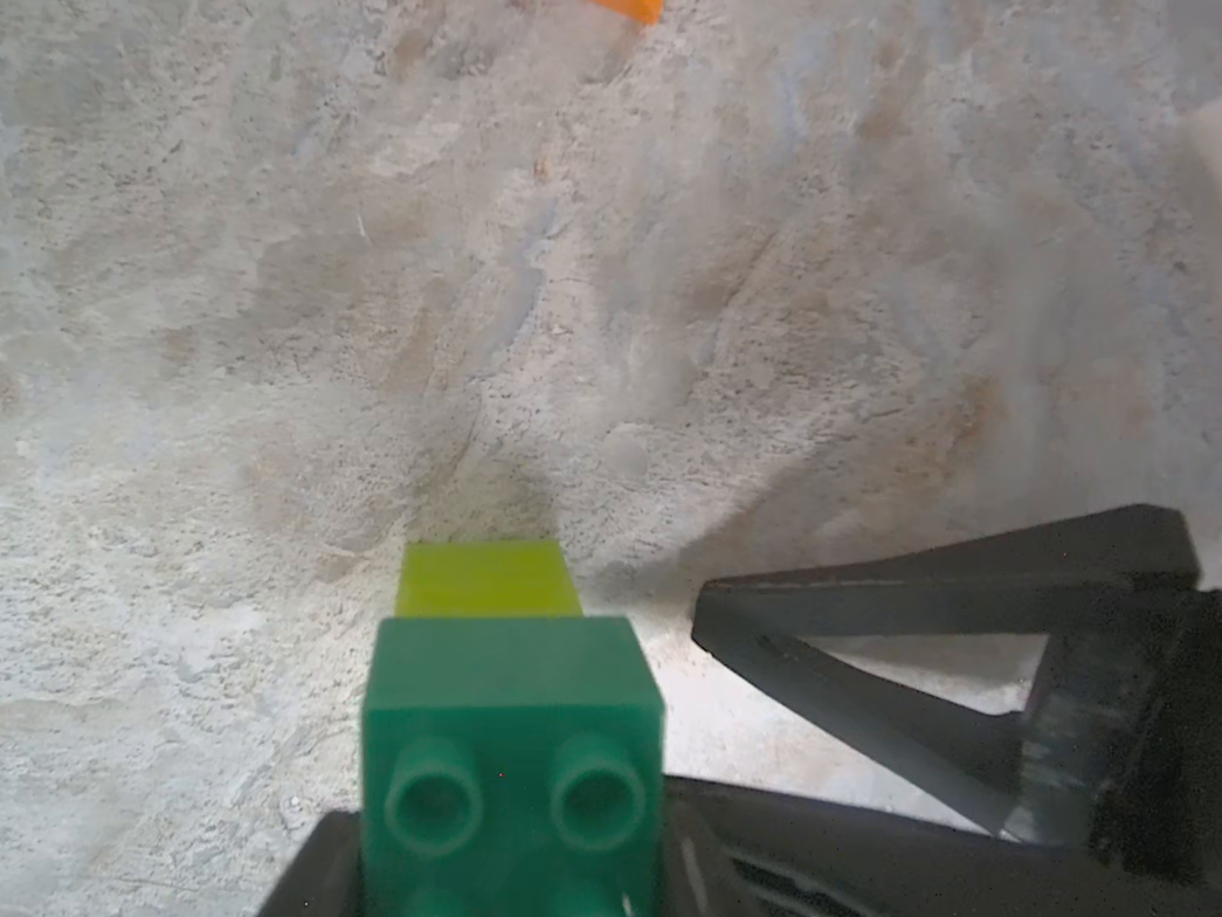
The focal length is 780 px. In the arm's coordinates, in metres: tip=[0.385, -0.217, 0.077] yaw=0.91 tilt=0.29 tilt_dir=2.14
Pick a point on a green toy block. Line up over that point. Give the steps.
Green toy block: at (511, 718)
Spot straight below the gripper: (516, 837)
Error right in the image ≈ -0.002 m
Error up in the image ≈ 0.024 m
Image right, in the arm's axes = (cos(yaw), sin(yaw)) = (cos(0.91), sin(0.91)) = (0.614, 0.790)
Image up, in the arm's axes = (-sin(yaw), cos(yaw)) = (-0.790, 0.614)
Move = error right · image right + error up · image up = -0.002 · (0.614, 0.790) + 0.024 · (-0.790, 0.614) = (-0.020, 0.013) m
Goal = tip + move = (0.385, -0.217) + (-0.020, 0.013) = (0.365, -0.204) m
Distance to move = √((-0.020)² + 0.013²) = 0.024 m
Lined up already (within 0.02 m)? 0.024 ≥ 0.02, so no
